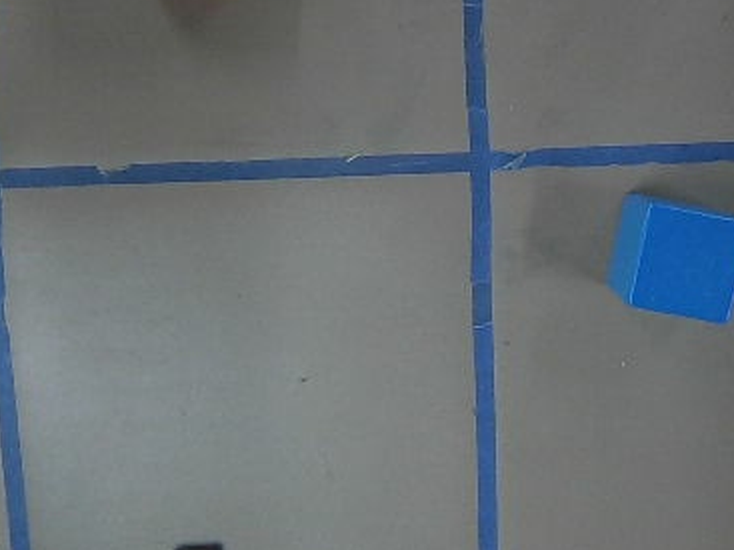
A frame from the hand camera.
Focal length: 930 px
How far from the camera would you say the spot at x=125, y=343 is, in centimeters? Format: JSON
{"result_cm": 48.8}

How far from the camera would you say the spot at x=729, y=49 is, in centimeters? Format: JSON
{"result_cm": 44.3}

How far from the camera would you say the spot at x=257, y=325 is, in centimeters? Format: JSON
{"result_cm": 48.2}

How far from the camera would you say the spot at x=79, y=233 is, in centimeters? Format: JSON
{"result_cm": 47.8}

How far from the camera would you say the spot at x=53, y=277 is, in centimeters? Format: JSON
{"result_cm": 48.3}

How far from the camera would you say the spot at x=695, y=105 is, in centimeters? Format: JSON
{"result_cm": 44.9}

